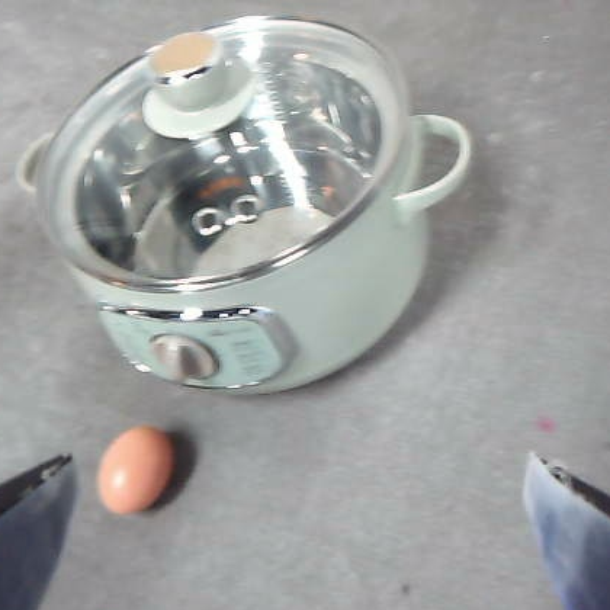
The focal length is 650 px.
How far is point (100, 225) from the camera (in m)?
0.437
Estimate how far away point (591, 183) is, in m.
0.498
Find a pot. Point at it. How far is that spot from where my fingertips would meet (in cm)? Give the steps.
Where the fingertips would meet: pixel (315, 472), depth: about 13.4 cm
Pot: pixel (320, 298), depth: about 37.1 cm
Ahead = object depth - fingertip depth = 37.1 - 13.4 = 23.7 cm
Right of the fingertips: about 0.2 cm
Down from the fingertips: about -5.3 cm
Distance = sqrt(ahead^2 + right^2 + down^2) = sqrt(23.7^2 + 0.2^2 + (-5.3)^2) = 24.3 cm
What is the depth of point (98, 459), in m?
0.460
